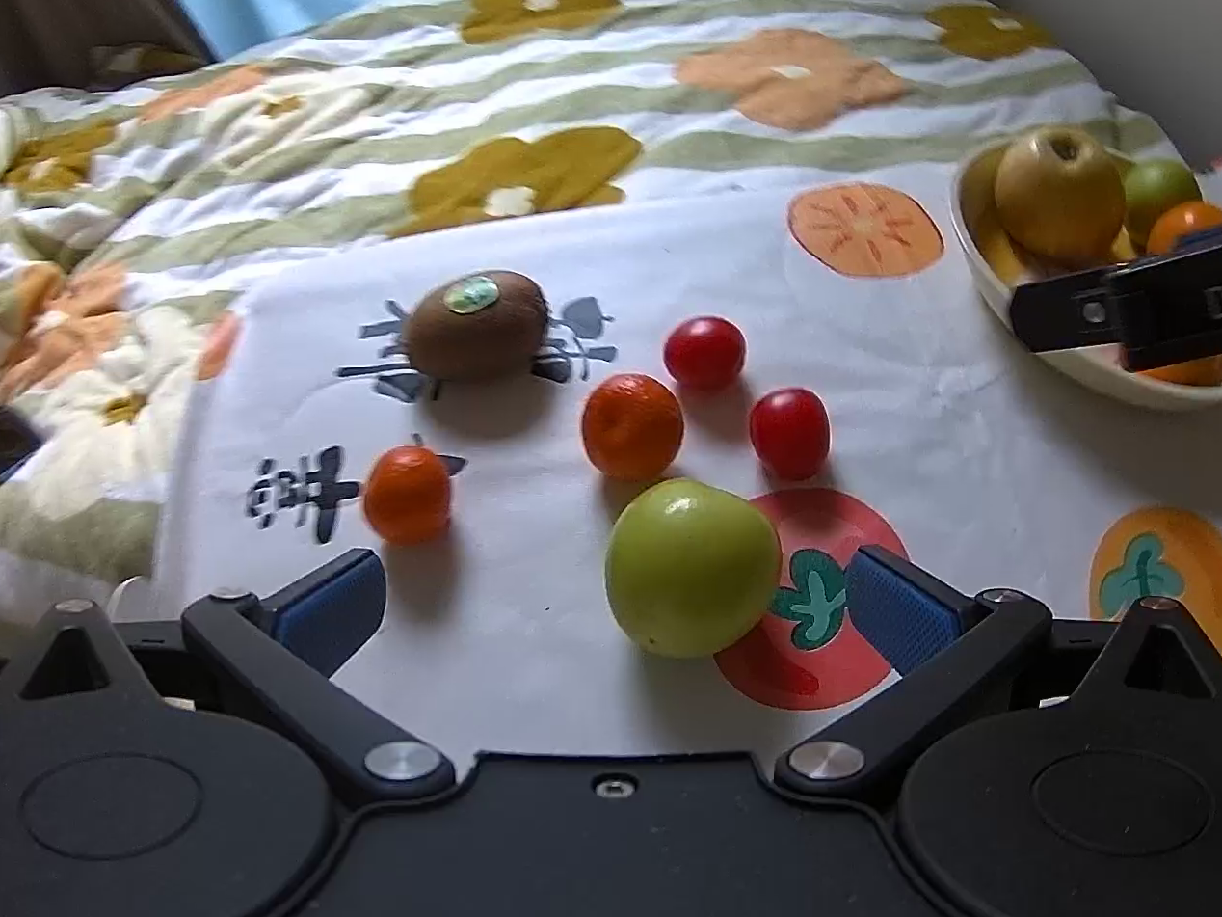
Operator: If the wrist camera rolled 180 degrees about its lens axis, on which side of the kiwi would the green apple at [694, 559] appear, left or right?
Robot: Left.
Operator: In 'from the camera, the green apple is on the ___ of the kiwi', which option is incorrect, left or right?
Robot: Left.
Operator: Pulling a blind down over this picture from the top, which disappears first: the green apple or the kiwi?
Robot: The kiwi.
